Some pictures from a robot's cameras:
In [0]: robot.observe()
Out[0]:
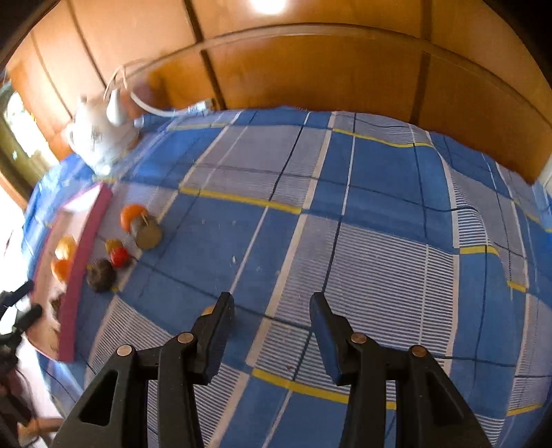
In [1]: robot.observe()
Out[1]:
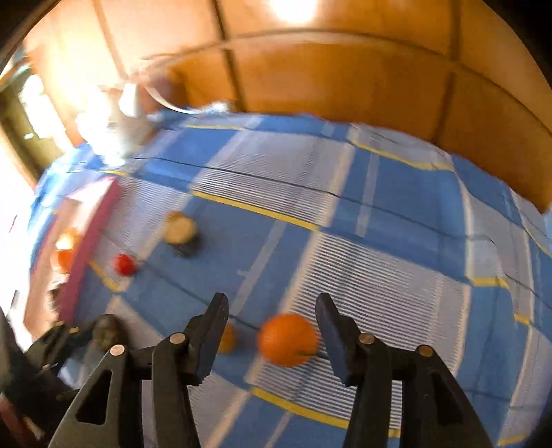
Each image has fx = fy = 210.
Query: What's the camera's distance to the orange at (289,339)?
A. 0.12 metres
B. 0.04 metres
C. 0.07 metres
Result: A. 0.12 metres
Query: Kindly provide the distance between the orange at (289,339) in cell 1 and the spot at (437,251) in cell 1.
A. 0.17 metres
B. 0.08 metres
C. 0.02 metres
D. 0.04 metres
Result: A. 0.17 metres
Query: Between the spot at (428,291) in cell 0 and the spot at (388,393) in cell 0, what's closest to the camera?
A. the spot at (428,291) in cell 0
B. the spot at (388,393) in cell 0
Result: B. the spot at (388,393) in cell 0
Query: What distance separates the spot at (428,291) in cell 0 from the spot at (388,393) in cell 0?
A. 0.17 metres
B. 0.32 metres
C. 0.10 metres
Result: C. 0.10 metres
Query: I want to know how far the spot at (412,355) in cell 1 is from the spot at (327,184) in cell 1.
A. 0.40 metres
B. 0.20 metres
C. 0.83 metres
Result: B. 0.20 metres
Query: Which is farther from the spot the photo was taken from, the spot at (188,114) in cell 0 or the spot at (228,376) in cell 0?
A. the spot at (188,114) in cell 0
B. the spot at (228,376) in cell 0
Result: A. the spot at (188,114) in cell 0
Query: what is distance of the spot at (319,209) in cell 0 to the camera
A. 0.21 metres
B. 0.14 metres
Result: A. 0.21 metres
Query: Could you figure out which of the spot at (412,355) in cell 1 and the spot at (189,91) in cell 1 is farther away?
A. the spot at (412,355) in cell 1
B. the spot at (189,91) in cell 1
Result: B. the spot at (189,91) in cell 1
